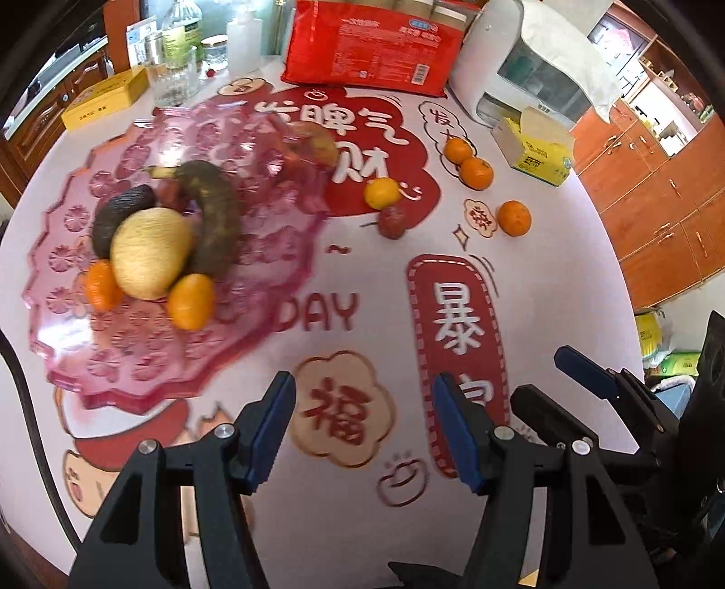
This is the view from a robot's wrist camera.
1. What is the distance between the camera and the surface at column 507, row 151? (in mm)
Close to 371mm.
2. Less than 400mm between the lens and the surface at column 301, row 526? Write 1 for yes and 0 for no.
1
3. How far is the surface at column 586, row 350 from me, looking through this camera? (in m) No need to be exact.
Maybe 0.29m.
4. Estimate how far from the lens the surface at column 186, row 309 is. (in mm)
The depth is 149mm.
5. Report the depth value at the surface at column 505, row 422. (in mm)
About 227mm from the camera.
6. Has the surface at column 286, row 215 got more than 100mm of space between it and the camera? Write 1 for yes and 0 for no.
1
